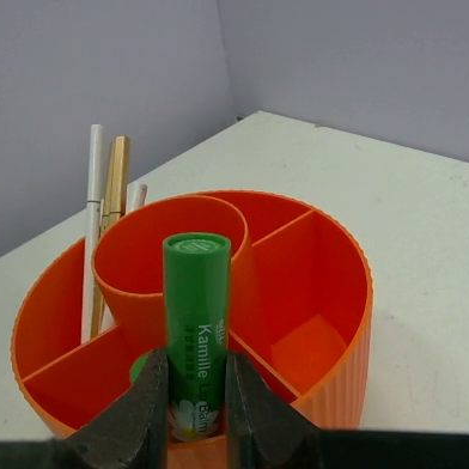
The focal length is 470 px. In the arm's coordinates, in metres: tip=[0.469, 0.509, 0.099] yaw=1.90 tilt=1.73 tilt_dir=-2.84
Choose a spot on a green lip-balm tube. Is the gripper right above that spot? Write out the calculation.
Green lip-balm tube: at (198, 257)
Where the gripper would land: (195, 364)
Offset right in the image ≈ 0.009 m
Offset up in the image ≈ -0.003 m
Image right, in the arm's axes = (cos(yaw), sin(yaw)) = (cos(1.90), sin(1.90)) = (-0.323, 0.946)
Image up, in the arm's axes = (-sin(yaw), cos(yaw)) = (-0.946, -0.323)
Move = offset right × image right + offset up × image up = 0.009 × (-0.323, 0.946) + (-0.003) × (-0.946, -0.323) = (0.000, 0.009) m
Target = tip + move = (0.469, 0.509) + (0.000, 0.009) = (0.469, 0.518) m
Distance to move = √(0.000² + 0.009²) = 0.009 m
Lined up (within 0.02 m)? 0.009 < 0.02, so yes
